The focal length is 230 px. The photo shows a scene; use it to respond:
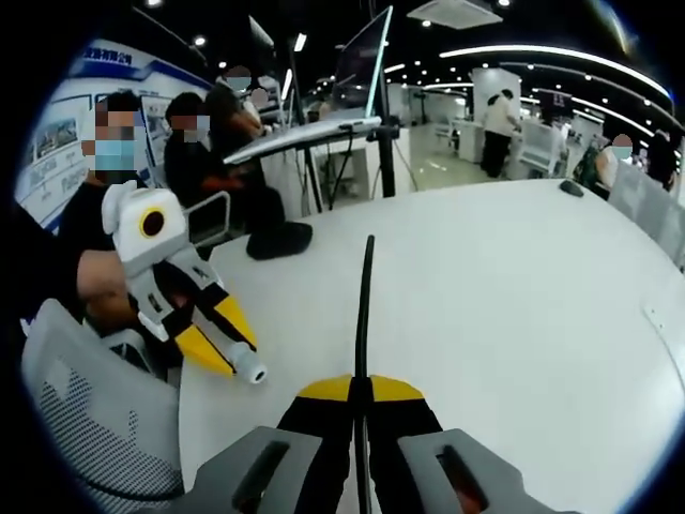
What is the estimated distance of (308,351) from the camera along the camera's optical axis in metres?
0.182

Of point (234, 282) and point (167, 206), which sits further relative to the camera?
point (234, 282)

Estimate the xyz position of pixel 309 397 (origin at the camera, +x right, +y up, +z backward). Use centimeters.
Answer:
(-1.6, -5.3, -7.8)

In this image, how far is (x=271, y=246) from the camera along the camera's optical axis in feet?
0.983

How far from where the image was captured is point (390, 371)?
0.161m

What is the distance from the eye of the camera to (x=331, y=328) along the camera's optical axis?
0.201 m

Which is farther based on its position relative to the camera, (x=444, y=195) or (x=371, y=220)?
(x=444, y=195)

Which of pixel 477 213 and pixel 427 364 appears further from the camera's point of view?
pixel 477 213

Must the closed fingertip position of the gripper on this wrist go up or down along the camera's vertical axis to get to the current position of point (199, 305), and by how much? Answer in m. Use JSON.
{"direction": "up", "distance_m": 0.028}

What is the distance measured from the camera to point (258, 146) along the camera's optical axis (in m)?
0.299

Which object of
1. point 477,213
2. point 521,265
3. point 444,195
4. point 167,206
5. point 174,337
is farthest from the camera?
point 444,195

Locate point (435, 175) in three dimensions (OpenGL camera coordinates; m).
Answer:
(1.046, 1.129, -2.536)

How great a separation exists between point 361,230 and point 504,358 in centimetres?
25.1

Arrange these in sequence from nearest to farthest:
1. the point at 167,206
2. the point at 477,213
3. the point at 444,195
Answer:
the point at 167,206 → the point at 477,213 → the point at 444,195

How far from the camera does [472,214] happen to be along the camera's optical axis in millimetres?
338

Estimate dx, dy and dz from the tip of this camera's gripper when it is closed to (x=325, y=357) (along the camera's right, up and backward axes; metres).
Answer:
(-0.025, -0.014, -0.052)

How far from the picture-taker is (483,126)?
2.329 meters

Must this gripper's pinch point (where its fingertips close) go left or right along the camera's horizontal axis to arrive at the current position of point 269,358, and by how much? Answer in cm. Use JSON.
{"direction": "left", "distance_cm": 7.6}

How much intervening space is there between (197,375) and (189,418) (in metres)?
0.046

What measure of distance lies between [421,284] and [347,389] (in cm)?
16.4

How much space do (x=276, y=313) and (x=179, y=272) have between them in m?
0.108

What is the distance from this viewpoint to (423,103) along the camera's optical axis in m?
3.603

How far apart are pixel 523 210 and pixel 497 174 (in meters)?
2.920

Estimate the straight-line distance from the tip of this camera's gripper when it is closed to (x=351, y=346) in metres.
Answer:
0.058

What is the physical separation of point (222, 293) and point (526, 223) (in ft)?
1.472

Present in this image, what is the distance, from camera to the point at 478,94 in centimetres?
298.6

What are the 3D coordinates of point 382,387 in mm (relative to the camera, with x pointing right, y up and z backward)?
(14, -53, -89)
